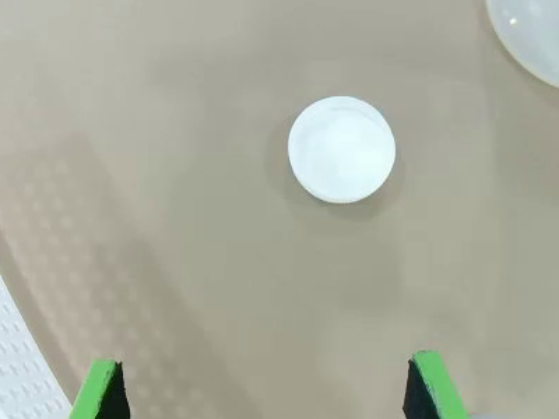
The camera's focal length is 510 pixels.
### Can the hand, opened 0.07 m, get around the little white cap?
Yes

